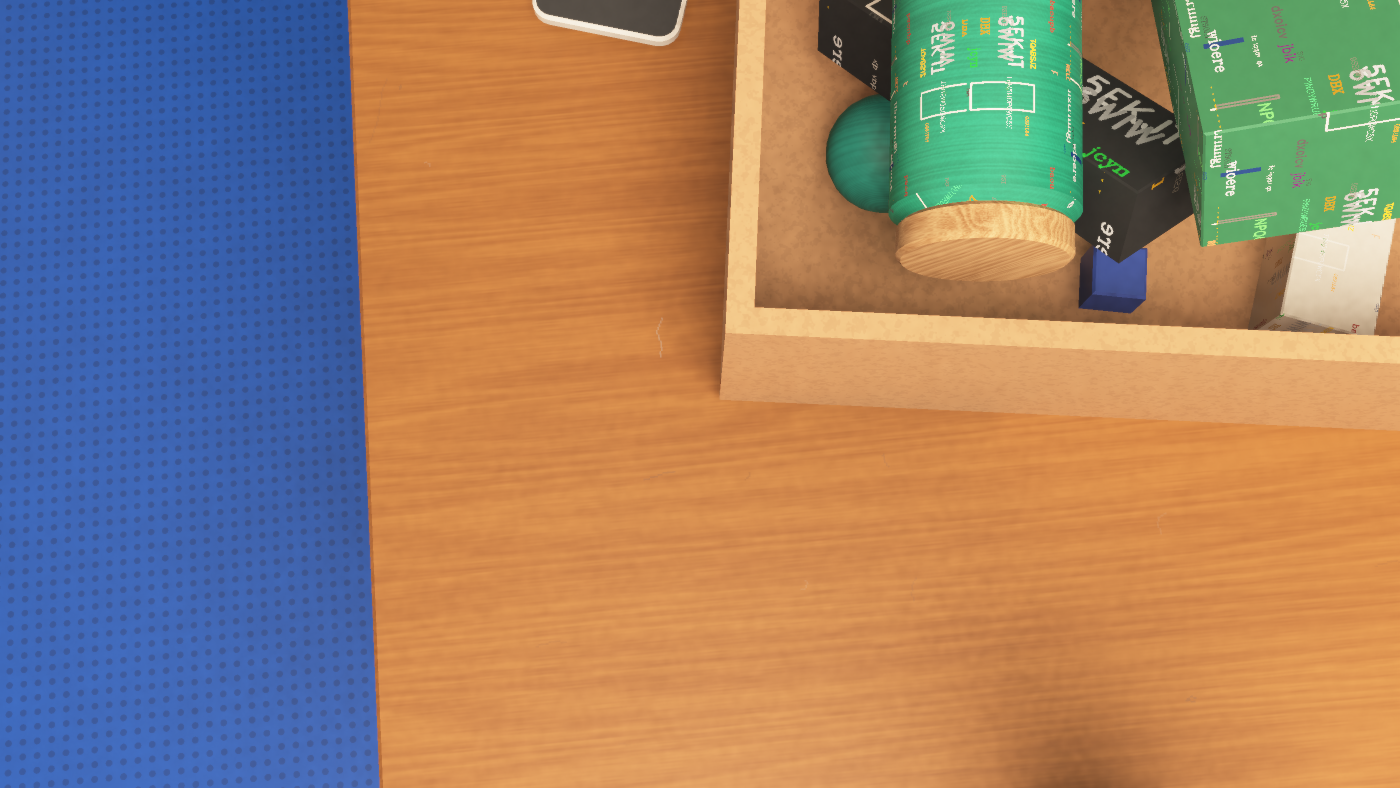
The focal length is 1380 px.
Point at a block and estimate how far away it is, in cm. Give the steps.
Position in the image: (1112, 281)
Opposite edges: (1080, 277), (1146, 281)
Size in pixels = √((1146 − 1080)² + (281 − 277)²) = 66 px
Actual size ≈ 3.0 cm
Depth = focal length × actual size ÷ size in pixels = 1380 × 3.0 ÷ 66 = 62.7 cm
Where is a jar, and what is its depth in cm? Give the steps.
Position in the image: (986, 136)
Opposite edges: (890, 140), (1082, 140)
Size in pixels = 1082 − 890 = 192 px
Actual size ≈ 7.5 cm
Depth = focal length × actual size ÷ size in pixels = 1380 × 7.5 ÷ 192 = 53.9 cm
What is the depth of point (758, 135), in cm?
57.5
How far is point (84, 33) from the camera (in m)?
1.42
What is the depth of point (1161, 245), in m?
0.69
